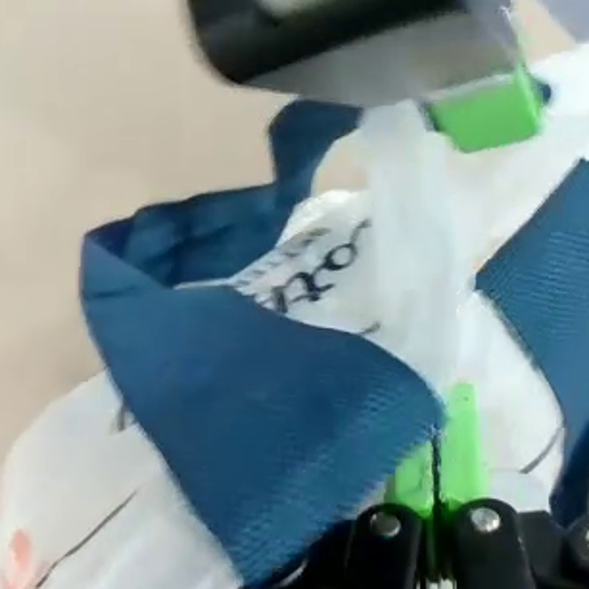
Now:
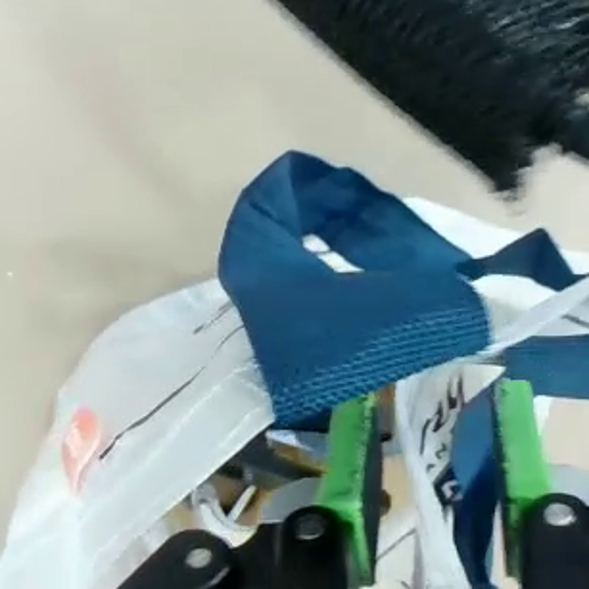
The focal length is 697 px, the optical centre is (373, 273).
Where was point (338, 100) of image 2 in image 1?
[132, 79]
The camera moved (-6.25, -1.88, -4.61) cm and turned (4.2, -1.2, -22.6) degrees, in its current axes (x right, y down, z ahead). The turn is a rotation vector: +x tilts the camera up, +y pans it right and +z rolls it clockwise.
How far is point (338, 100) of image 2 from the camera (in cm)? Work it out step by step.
In image 1: (132, 79)
Lens distortion: too large to triangulate
Estimated depth ≈ 44.2 cm
